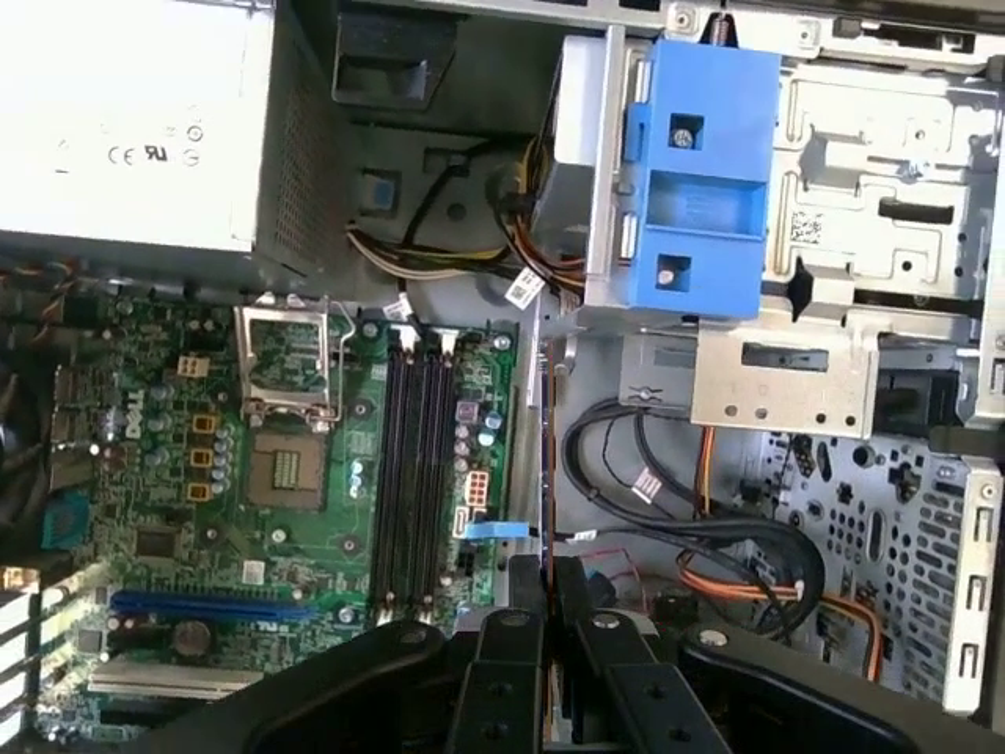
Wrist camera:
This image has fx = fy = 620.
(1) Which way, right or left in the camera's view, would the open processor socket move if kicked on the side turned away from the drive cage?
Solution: right
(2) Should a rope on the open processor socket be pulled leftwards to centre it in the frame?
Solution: no
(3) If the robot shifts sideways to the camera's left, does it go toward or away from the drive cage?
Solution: away from
